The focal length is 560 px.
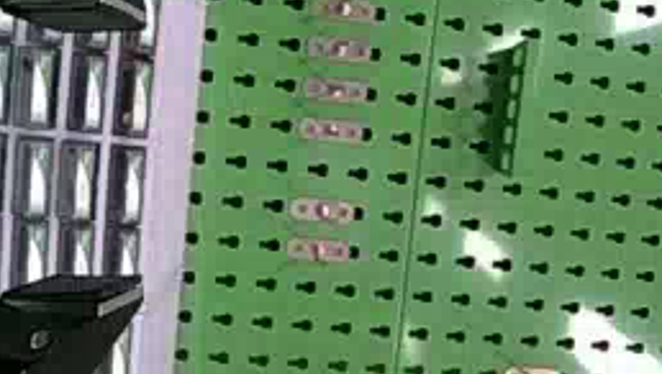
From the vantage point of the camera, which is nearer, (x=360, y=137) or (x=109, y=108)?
(x=109, y=108)

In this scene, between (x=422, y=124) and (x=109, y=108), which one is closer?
(x=109, y=108)

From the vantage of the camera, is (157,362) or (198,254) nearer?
(157,362)

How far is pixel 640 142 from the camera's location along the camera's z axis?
2.689 feet

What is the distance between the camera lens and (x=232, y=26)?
805mm

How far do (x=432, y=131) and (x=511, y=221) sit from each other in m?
0.186

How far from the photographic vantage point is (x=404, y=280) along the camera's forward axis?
2.782 feet

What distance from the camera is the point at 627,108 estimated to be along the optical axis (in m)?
0.814

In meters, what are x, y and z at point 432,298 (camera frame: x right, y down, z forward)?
(0.156, 0.171, 0.851)

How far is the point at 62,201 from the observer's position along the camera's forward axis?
25.16 inches

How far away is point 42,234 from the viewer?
64.5cm

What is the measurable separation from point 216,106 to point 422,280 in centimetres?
40.2

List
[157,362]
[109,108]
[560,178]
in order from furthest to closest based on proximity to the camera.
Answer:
[560,178]
[157,362]
[109,108]

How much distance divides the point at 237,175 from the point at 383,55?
279 millimetres

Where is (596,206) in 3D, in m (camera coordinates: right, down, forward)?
(0.413, 0.030, 0.831)

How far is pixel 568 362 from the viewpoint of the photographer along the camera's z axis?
0.866 meters

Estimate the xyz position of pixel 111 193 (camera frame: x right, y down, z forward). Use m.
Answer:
(-0.244, 0.006, 0.645)

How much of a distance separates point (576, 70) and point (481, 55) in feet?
0.494

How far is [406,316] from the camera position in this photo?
0.854m

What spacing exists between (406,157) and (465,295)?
242mm

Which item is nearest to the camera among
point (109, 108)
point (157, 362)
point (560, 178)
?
point (109, 108)

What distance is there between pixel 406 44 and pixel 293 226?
31.8 cm

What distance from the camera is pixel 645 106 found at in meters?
0.813
